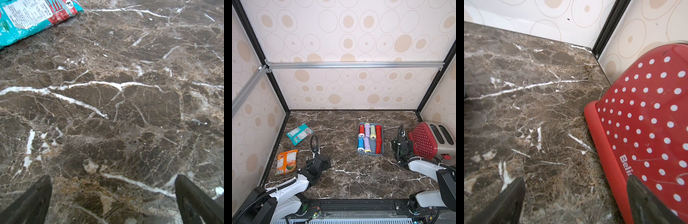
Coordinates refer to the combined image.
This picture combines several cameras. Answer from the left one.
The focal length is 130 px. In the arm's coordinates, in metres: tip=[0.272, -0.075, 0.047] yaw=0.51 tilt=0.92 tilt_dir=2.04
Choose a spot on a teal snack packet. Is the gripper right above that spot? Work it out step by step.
Teal snack packet: at (21, 21)
Spot straight below the gripper: (111, 180)
Error right in the picture ≈ -0.136 m
Error up in the picture ≈ 0.199 m
Picture right, in the arm's axes = (cos(yaw), sin(yaw)) = (cos(0.51), sin(0.51)) = (0.873, 0.488)
Picture up, in the arm's axes = (-sin(yaw), cos(yaw)) = (-0.488, 0.873)
Move = error right × picture right + error up × picture up = -0.136 × (0.873, 0.488) + 0.199 × (-0.488, 0.873) = (-0.216, 0.107) m
Goal = tip + move = (0.272, -0.075) + (-0.216, 0.107) = (0.056, 0.032) m
Length of the move = √((-0.216)² + 0.107²) = 0.241 m
Lined up (within 0.02 m)? 0.241 ≥ 0.02, so no
